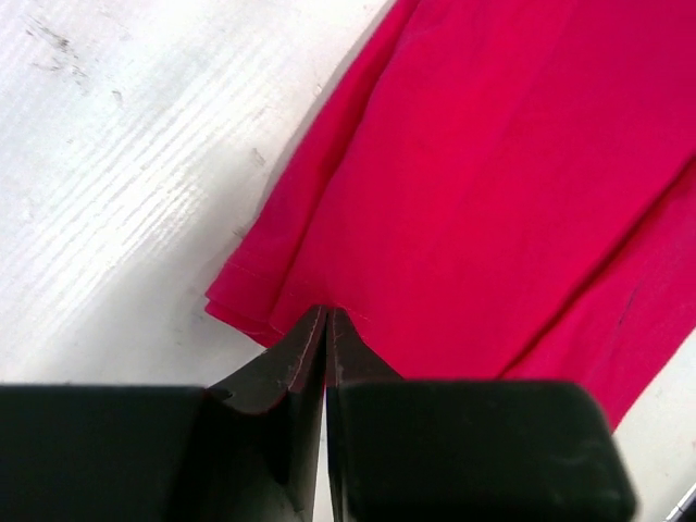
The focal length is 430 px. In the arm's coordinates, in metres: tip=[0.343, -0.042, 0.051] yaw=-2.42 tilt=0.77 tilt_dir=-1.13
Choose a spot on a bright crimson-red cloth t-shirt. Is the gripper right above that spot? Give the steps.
Bright crimson-red cloth t-shirt: pixel (486, 193)
Going straight down, the gripper lands at: (317, 303)
Gap right in the image ≈ 0.079 m
Gap up in the image ≈ 0.044 m
Image right, in the arm's axes = (cos(yaw), sin(yaw)) = (cos(-2.42), sin(-2.42)) = (-0.751, -0.661)
Image up, in the arm's axes = (-sin(yaw), cos(yaw)) = (0.661, -0.751)
Move = gap right * image right + gap up * image up = 0.079 * (-0.751, -0.661) + 0.044 * (0.661, -0.751) = (-0.030, -0.085) m
New position = tip + move = (0.343, -0.042) + (-0.030, -0.085) = (0.313, -0.127) m
Distance to move = sqrt((-0.030)^2 + (-0.085)^2) = 0.090 m
Lined up (within 0.02 m)? 0.090 >= 0.02, so no
